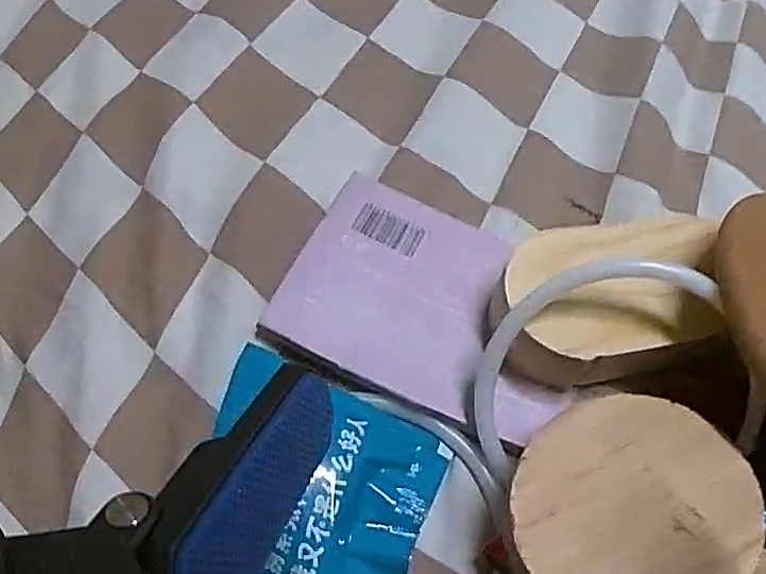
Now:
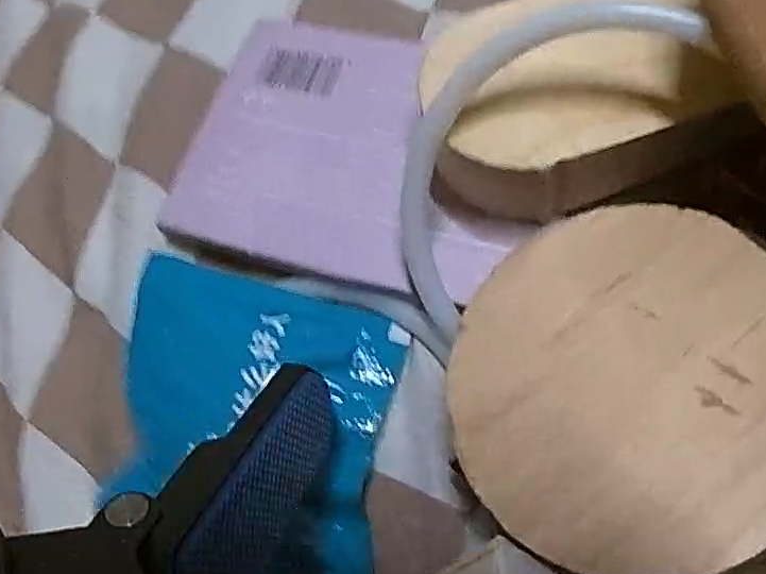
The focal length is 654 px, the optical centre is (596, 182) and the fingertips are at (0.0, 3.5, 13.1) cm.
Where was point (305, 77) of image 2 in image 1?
[393, 236]
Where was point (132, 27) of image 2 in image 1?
[228, 131]
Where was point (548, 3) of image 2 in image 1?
[601, 239]
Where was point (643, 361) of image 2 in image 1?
[639, 497]
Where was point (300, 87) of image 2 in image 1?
[388, 244]
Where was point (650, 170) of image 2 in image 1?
[644, 366]
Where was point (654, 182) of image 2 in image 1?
[646, 375]
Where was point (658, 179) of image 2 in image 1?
[648, 373]
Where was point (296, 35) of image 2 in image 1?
[386, 197]
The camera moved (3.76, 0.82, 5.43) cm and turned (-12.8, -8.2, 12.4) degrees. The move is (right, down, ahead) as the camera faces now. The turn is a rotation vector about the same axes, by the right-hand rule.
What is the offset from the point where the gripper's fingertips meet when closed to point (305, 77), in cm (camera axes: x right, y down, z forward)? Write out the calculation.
Same point in image 1: (393, 236)
Lens distortion: too large to triangulate
Depth ≈ 14.9 cm
Right of the camera ≈ -7.2 cm
Down from the camera ≈ -2.6 cm
From the fingertips = (right, down, depth) - fingertips = (-7.2, -2.6, 14.9) - (0.0, 3.5, 13.1) = (-7.2, -6.1, 1.8) cm
Would the fingertips close on that exact spot? no
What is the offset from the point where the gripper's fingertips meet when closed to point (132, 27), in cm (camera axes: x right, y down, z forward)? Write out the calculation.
Same point in image 1: (228, 131)
Lens distortion: too large to triangulate
Depth ≈ 16.0 cm
Right of the camera ≈ -14.3 cm
Down from the camera ≈ -4.8 cm
From the fingertips = (right, down, depth) - fingertips = (-14.3, -4.8, 16.0) - (0.0, 3.5, 13.1) = (-14.3, -8.3, 2.9) cm
Would the fingertips close on that exact spot? no
